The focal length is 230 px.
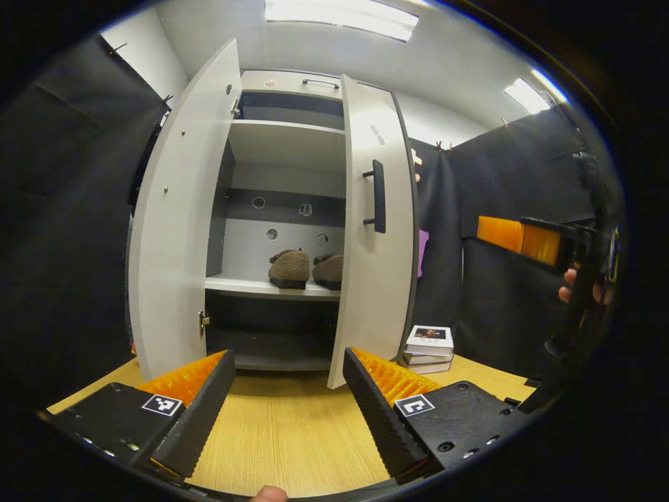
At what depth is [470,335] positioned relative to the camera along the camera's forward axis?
1196 mm

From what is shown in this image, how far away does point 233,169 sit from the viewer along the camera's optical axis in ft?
2.147

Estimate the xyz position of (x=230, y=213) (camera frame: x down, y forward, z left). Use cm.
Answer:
(-14.2, 66.5, 33.7)

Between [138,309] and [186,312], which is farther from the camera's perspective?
[186,312]

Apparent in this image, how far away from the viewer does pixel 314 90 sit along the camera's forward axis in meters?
0.498

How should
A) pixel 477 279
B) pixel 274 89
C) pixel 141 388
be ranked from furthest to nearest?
pixel 477 279 > pixel 274 89 > pixel 141 388

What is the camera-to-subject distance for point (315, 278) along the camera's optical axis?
60.7cm

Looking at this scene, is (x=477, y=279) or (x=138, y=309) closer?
(x=138, y=309)

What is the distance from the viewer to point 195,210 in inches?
13.49

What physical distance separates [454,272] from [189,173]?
56.16 inches

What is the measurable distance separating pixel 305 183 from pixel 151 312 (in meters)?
0.670

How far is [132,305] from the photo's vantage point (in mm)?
159

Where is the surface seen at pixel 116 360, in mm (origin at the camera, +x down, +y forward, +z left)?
(561, 495, 915)

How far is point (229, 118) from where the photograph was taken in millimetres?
434

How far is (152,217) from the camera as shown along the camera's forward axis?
0.187 meters

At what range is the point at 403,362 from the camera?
0.615 meters

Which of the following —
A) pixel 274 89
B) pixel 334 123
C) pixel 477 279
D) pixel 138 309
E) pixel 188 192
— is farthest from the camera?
pixel 477 279

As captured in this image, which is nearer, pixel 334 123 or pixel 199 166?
pixel 199 166

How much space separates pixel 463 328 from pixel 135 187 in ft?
6.668

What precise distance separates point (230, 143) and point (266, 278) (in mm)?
513

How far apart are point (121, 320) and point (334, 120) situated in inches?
48.89

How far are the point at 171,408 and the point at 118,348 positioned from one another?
3.505ft

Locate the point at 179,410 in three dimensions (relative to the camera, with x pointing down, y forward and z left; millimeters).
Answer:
(75, 51, 57)
